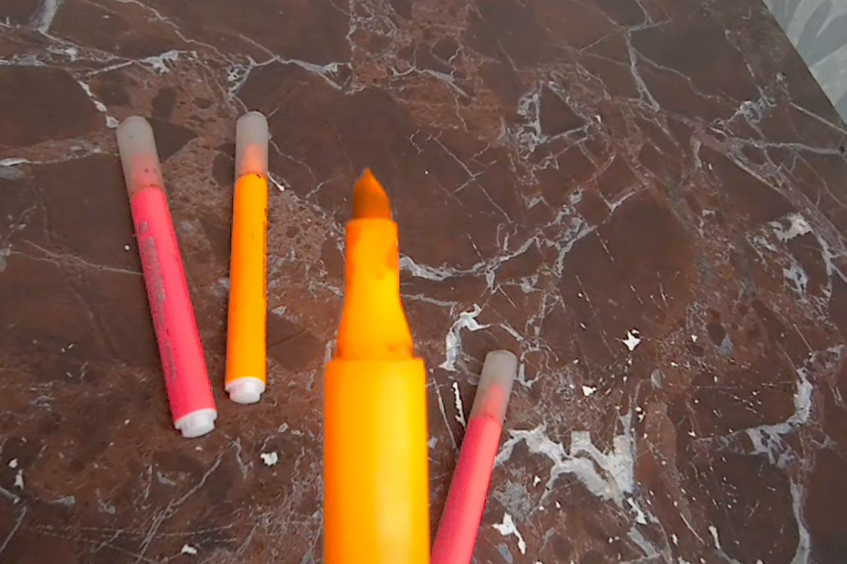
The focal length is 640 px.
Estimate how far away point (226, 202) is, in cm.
29.7
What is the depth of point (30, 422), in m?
0.223
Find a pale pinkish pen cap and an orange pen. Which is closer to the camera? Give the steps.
Pale pinkish pen cap: at (501, 365), depth ~ 30.1 cm
Orange pen: at (374, 555), depth ~ 8.7 cm
Depths: 8.7 < 30.1
Answer: orange pen
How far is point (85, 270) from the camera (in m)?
0.256
